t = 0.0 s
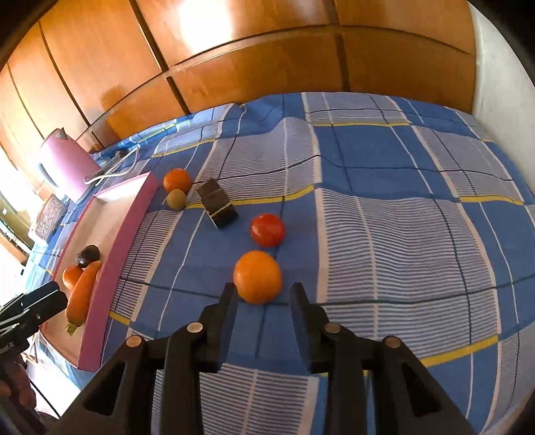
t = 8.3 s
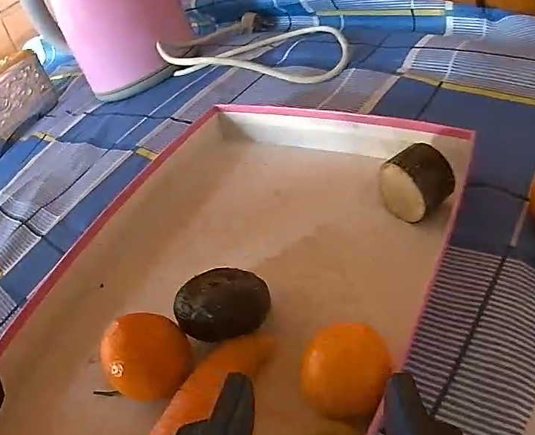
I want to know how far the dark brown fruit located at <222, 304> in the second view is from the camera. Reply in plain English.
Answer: The estimated depth of the dark brown fruit located at <222, 304> in the second view from the camera is 7.5 inches.
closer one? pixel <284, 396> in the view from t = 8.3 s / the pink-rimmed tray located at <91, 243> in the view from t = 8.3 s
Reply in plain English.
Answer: When pixel <284, 396> in the view from t = 8.3 s and the pink-rimmed tray located at <91, 243> in the view from t = 8.3 s are compared by distance to the camera, the closer is pixel <284, 396> in the view from t = 8.3 s.
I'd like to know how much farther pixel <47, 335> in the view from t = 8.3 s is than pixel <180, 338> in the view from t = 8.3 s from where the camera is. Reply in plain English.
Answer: With pixel <180, 338> in the view from t = 8.3 s set to zero depth, pixel <47, 335> in the view from t = 8.3 s sits at 1.6 inches.
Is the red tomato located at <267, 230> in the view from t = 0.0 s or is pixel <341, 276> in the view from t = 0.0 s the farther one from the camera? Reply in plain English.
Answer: Of the red tomato located at <267, 230> in the view from t = 0.0 s and pixel <341, 276> in the view from t = 0.0 s, the camera is farther from the red tomato located at <267, 230> in the view from t = 0.0 s.
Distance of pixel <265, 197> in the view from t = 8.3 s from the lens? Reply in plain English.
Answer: Pixel <265, 197> in the view from t = 8.3 s lies at roughly 11.0 inches from the camera.
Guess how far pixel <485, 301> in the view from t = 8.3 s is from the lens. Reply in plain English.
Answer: Pixel <485, 301> in the view from t = 8.3 s lies at roughly 7.3 inches from the camera.
